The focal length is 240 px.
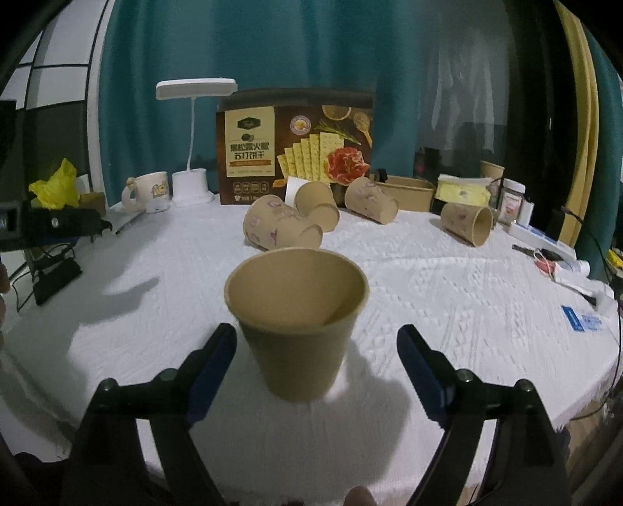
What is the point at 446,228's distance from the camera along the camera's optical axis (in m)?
0.40

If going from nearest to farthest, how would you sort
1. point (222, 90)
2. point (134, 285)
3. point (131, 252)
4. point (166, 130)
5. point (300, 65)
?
1. point (134, 285)
2. point (131, 252)
3. point (222, 90)
4. point (300, 65)
5. point (166, 130)

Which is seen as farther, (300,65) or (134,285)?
(300,65)

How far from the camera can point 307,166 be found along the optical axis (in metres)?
0.46

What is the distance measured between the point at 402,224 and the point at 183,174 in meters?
0.51

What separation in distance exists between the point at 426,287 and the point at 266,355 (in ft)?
0.69

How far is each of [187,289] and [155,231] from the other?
224mm

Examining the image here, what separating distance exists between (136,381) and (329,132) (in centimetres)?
48.1

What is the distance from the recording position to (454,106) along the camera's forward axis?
34.94 inches

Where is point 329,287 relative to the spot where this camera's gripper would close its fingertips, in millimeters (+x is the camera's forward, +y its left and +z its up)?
(16, -7, 20)

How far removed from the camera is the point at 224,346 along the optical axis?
9.7 cm

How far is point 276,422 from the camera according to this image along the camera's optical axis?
12.4 cm

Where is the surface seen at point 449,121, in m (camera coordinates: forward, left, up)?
(0.903, -0.669, 0.695)

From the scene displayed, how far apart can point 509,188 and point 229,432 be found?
0.68 meters

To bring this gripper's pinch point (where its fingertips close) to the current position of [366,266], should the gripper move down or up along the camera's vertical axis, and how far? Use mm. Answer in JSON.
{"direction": "up", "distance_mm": 29}

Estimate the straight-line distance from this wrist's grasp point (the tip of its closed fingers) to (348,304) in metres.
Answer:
0.02

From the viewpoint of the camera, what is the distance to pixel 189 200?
49.7 centimetres

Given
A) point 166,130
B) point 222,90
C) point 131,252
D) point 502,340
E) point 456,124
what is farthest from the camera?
point 456,124

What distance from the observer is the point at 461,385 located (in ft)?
0.21

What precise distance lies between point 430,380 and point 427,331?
5.34 inches

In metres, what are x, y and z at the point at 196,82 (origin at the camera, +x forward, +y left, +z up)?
(0.296, 0.212, 0.318)

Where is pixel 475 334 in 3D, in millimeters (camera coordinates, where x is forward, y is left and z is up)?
(183, -153, -71)

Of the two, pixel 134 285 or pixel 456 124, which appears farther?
pixel 456 124

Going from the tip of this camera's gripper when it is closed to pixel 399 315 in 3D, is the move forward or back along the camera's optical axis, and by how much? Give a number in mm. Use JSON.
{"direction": "forward", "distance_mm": 85}

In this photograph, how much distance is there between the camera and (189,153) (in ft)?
1.60

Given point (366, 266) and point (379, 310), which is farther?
point (366, 266)

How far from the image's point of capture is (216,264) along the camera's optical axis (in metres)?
0.28
